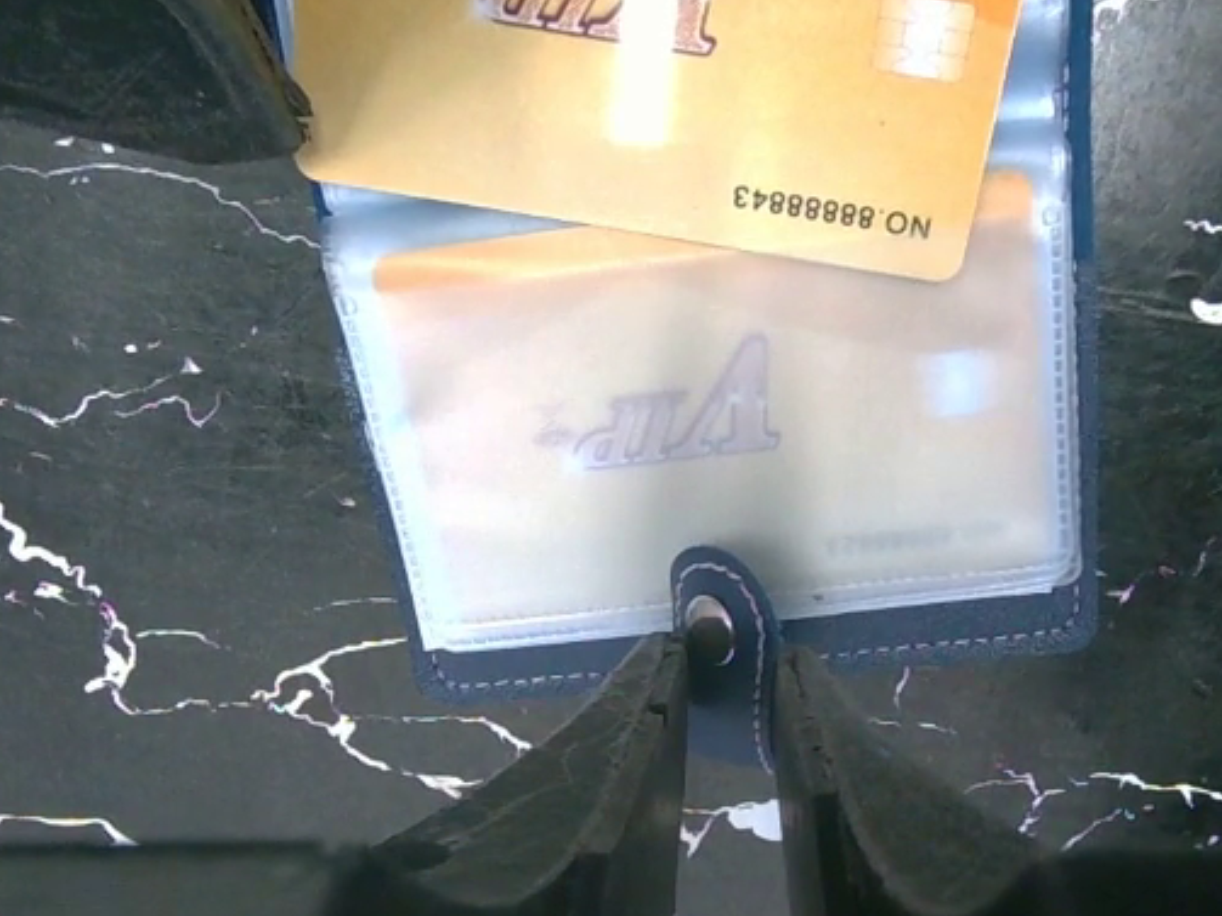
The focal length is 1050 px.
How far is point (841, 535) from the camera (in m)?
0.151
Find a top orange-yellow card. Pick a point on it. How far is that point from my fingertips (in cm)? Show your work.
Where the fingertips would meet: pixel (724, 665), depth ≈ 14.9 cm
Top orange-yellow card: pixel (705, 93), depth ≈ 12.8 cm
Ahead = object depth - fingertip depth = 12.8 - 14.9 = -2.1 cm
Right of the fingertips ≈ -0.2 cm
Down from the fingertips ≈ -7.2 cm
Straight-line distance = sqrt(ahead^2 + right^2 + down^2) = sqrt((-2.1)^2 + (-0.2)^2 + (-7.2)^2) = 7.5 cm
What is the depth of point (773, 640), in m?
0.152
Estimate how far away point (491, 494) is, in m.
0.153
